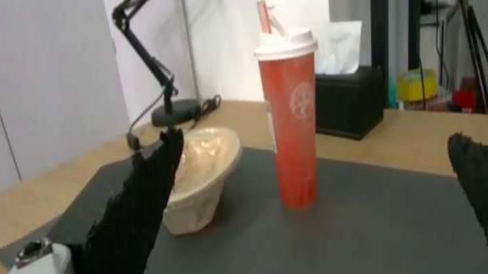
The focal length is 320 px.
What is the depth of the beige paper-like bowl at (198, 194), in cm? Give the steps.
Real span ~ 17.2 cm
Endpoints: (188, 232), (217, 128)
Span in pixels = sqrt((217 - 188)**2 + (232 - 128)**2) = 108 px
Distance from the camera = focal length * real span / span in pixels = 320 * 17.2 / 108 = 51.0 cm
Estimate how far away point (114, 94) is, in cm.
127.7
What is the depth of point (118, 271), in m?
0.08
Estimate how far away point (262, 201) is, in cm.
49.8
